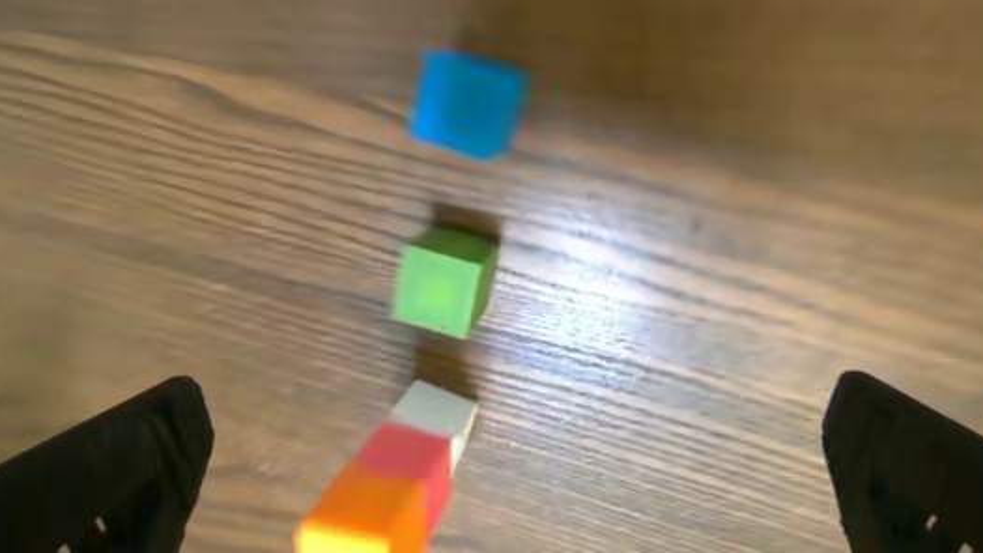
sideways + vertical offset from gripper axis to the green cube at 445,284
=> Shift 0.018 m to the left and 0.031 m down.
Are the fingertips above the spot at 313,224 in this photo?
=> No.
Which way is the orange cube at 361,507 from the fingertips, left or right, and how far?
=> Just about 0.038 m to the left.
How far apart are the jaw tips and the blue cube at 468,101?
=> The blue cube at 468,101 is 0.098 m away.
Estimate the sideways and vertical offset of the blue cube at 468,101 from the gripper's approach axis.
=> The sideways and vertical offset from the gripper's axis to the blue cube at 468,101 is 0.011 m to the left and 0.022 m up.
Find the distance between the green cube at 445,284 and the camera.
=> It's roughly 0.187 m from the lens.
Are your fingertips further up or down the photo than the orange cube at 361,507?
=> In the photo, the fingertips appear further up.
